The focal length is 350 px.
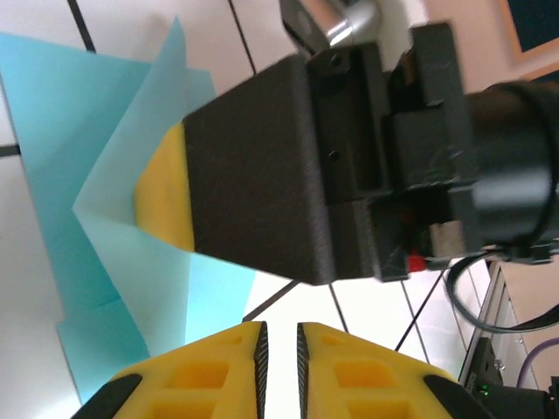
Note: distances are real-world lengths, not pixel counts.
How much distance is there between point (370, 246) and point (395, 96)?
1.69 inches

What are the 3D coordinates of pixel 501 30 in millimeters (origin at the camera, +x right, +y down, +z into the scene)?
(330, -266, 503)

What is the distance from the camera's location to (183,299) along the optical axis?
150 mm

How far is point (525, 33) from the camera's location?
0.489 m

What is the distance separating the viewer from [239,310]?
0.560 feet

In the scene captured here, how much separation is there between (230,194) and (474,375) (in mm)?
417

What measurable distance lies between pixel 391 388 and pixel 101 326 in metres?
0.105

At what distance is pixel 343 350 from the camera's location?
0.241 feet

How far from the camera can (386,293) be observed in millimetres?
283

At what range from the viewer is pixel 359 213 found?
8.7cm

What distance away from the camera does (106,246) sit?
0.429 ft

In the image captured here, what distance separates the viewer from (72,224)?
12.4 centimetres

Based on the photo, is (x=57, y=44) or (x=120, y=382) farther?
(x=57, y=44)

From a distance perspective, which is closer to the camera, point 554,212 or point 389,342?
point 554,212

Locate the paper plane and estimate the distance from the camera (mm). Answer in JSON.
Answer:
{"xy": [52, 175], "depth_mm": 122}

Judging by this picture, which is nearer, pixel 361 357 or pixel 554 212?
pixel 361 357

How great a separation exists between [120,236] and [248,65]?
0.135 m

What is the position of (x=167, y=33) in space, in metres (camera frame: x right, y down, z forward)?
(-0.056, -0.089, 0.172)
